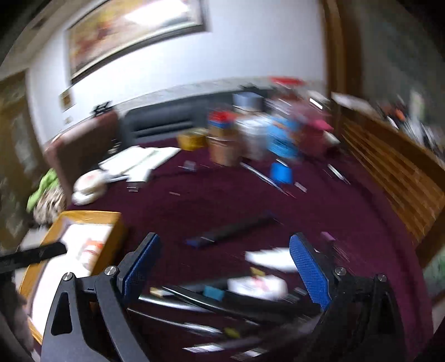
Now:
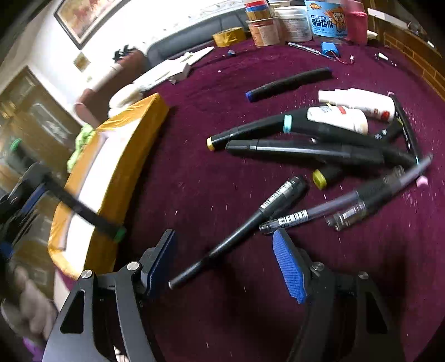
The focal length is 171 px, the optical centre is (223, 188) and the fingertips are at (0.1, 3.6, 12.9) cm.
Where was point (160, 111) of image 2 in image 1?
[120, 232]
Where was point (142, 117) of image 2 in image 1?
[103, 236]
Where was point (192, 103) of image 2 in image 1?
[148, 230]
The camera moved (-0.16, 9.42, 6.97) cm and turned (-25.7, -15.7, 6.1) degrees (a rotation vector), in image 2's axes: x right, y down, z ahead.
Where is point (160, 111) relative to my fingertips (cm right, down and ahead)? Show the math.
Same point in image 1: (120, 232)
Lens distortion: too large to triangulate
Depth by eye ~ 25.7 cm
Right of the camera ~ -10.7 cm
Down from the camera ~ -13.1 cm
From the fingertips = (right, down, depth) - fingertips = (-10.7, -13.1, 25.7) - (0.1, 3.6, 12.9) = (-10.8, -16.7, 12.8) cm
Is that point where the fingertips would close? no
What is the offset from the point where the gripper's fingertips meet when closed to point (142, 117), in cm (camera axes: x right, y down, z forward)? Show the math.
Same point in image 1: (103, 236)
Lens distortion: too large to triangulate
Depth by eye ~ 22.1 cm
Right of the camera ~ -12.2 cm
Down from the camera ~ -10.6 cm
From the fingertips = (right, down, depth) - fingertips = (-12.2, -10.6, 22.1) - (0.1, 3.6, 12.9) = (-12.3, -14.2, 9.2) cm
Is that point where the fingertips would close? no
